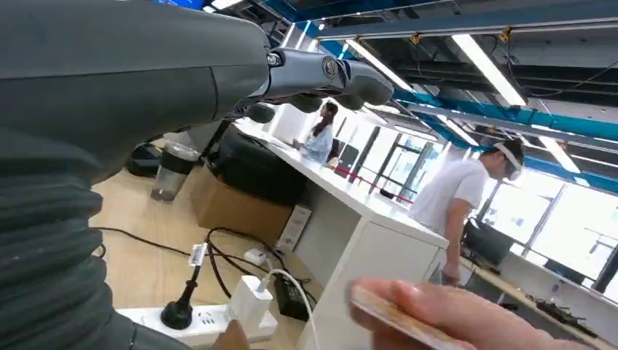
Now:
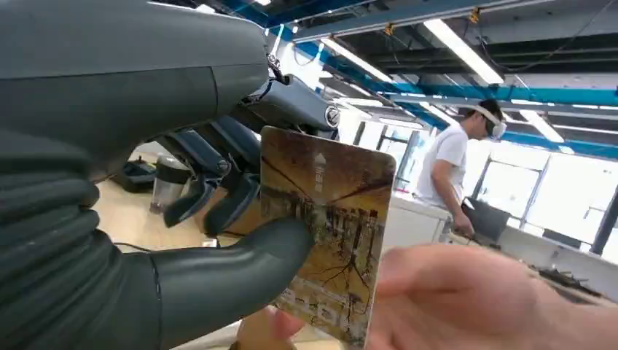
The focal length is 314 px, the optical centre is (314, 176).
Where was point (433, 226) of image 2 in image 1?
[431, 253]
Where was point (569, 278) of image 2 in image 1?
[567, 315]
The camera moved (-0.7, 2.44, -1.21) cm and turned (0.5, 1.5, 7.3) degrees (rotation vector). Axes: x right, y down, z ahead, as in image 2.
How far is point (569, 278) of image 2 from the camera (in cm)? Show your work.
Match in image 1: (567, 315)
Lens distortion: small
With the camera's turn undone = (567, 315) rotated by (-0.5, -1.5, -7.3) degrees = (570, 283)
Parallax in y = 283 - 278 = 5 px, too small to triangulate
Depth ≈ 191.8 cm
